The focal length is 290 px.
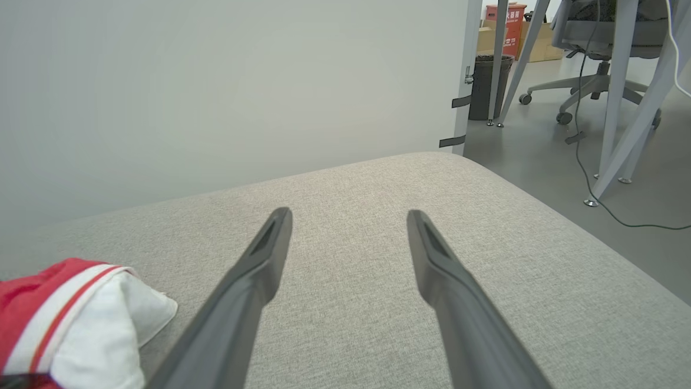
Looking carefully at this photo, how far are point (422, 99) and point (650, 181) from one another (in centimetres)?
103.2

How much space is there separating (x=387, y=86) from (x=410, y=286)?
0.432m

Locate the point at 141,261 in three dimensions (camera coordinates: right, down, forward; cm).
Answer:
(-20.1, 6.6, 27.8)

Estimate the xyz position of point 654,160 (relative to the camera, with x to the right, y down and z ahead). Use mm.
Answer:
(1232, -137, 1130)

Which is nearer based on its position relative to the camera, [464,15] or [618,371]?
[618,371]

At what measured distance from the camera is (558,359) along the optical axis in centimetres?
18.6

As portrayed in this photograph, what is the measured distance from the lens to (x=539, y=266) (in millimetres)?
254

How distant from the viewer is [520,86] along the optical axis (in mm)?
2095

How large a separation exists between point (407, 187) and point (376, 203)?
0.057m

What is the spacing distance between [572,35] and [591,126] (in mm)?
475

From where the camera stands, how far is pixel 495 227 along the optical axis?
0.301m

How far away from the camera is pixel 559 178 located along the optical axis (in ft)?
3.735

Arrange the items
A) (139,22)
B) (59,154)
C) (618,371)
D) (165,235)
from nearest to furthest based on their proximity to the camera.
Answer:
(618,371)
(165,235)
(139,22)
(59,154)

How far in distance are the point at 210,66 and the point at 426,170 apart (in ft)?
1.316

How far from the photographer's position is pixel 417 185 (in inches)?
14.87

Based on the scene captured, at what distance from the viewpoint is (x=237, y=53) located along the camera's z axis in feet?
1.588

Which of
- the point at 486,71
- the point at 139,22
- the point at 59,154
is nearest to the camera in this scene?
the point at 139,22

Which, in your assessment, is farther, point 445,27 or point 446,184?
point 445,27

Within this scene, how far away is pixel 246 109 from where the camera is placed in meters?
0.535

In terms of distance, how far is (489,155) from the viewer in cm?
138.8

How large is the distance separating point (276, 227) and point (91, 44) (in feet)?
1.901

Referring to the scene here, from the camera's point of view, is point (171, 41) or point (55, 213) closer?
point (171, 41)

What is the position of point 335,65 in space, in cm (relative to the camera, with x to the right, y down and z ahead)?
(-1.9, -23.6, 52.3)
